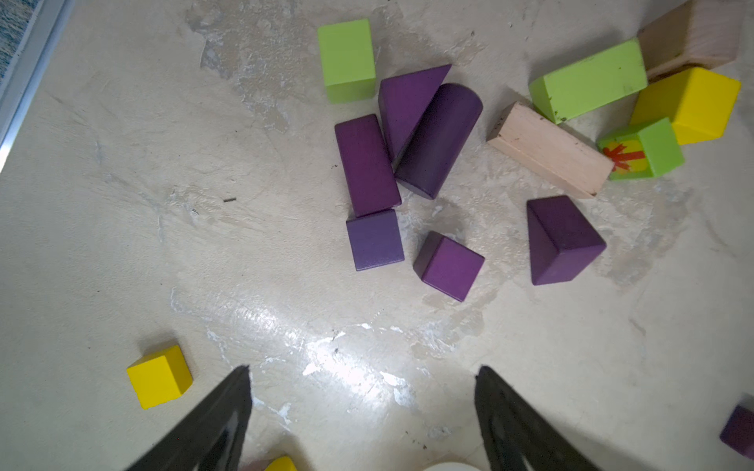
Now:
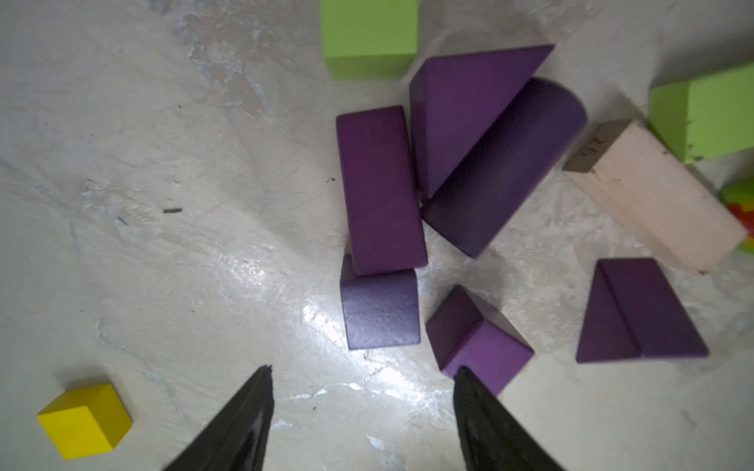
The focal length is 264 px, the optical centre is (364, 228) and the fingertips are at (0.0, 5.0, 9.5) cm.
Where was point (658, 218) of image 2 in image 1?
[551, 160]
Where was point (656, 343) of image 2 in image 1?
[568, 242]
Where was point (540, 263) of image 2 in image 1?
[486, 208]
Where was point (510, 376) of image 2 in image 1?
[472, 278]
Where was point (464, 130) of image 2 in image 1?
[409, 116]
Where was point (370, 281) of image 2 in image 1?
[364, 217]
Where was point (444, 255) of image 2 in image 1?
[418, 210]
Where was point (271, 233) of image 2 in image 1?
[296, 208]
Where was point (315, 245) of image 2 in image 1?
[327, 213]
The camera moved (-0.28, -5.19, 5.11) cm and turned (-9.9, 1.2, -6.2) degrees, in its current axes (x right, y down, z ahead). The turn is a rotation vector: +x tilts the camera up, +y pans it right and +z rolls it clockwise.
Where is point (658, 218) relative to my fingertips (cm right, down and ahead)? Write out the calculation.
Match in image 1: (551, 160)
Lens distortion: small
Without the rotation = (551, 160) rotated by (9.9, -1.2, 6.2) degrees = (562, 132)
Disparity in x = 562 - 658 = -96 px
Pixels from centre = 562 - 364 = 198 px
Depth = (focal length * move right - pixels from centre * move ahead) / disparity = (264 * (-0.28) - 198 * 5.11) / (-96) = (-73.92 - 1011.78) / (-96) = -1085.7 / (-96) = 11.3 cm
Right of the camera = (x - centre x) * depth / focal length = (658 - 364) * 11.3 / 264 = 12.6 cm
Down from the camera = (y - centre y) * depth / focal length = (218 - 228) * 11.3 / 264 = -0.4 cm
From the fingertips = (right, down, depth) - fingertips = (12.6, -0.4, 11.3) - (0.0, 5.0, 9.5) = (12.6, -5.4, 1.8) cm
Between the fingers? no
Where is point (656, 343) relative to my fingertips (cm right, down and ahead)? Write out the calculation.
Match in image 1: (568, 242)
Lens distortion: small
Without the rotation = (568, 242) rotated by (9.9, -1.2, 6.2) degrees = (559, 218)
Disparity in y = 218 - 343 = -125 px
Pixels from centre = 218 - 228 = -10 px
Depth = (focal length * move down - pixels from centre * move ahead) / disparity = (264 * (-5.19) - (-10) * 5.11) / (-125) = (-1370.16 - (-51.1)) / (-125) = -1319.06 / (-125) = 10.6 cm
Right of the camera ~ 11.8 cm
Down from the camera ~ 4.3 cm
From the fingertips = (right, down, depth) - fingertips = (11.8, 4.3, 10.6) - (0.0, 5.0, 9.5) = (11.8, -0.7, 1.1) cm
Between the fingers? no
